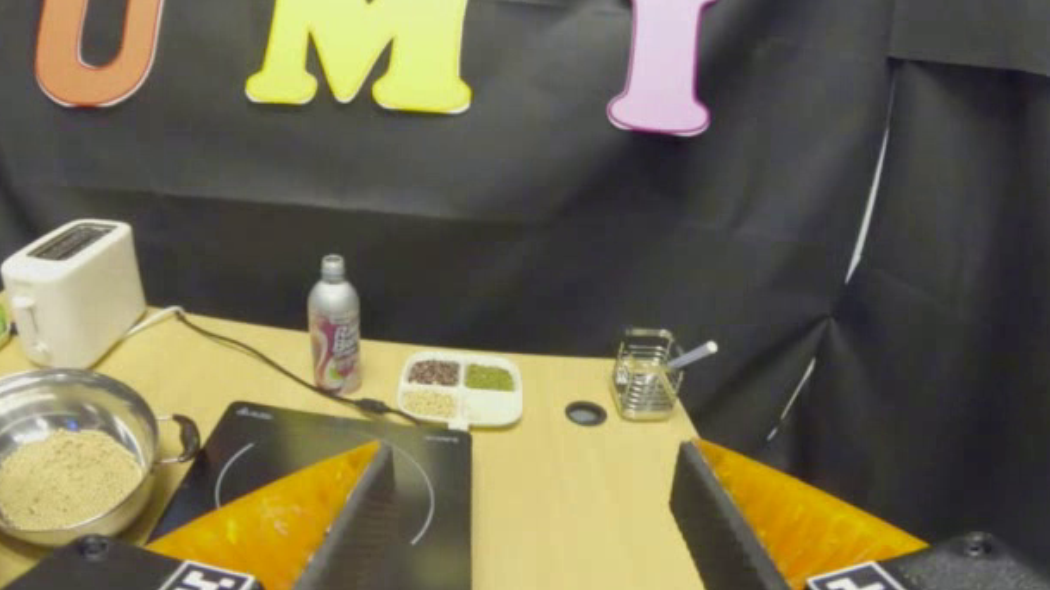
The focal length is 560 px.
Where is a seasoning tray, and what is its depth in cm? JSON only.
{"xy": [488, 406], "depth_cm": 66.0}
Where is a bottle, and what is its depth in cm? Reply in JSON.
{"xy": [335, 302], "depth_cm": 62.5}
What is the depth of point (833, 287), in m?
0.905
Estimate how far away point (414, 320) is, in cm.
91.5
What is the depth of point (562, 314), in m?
0.924
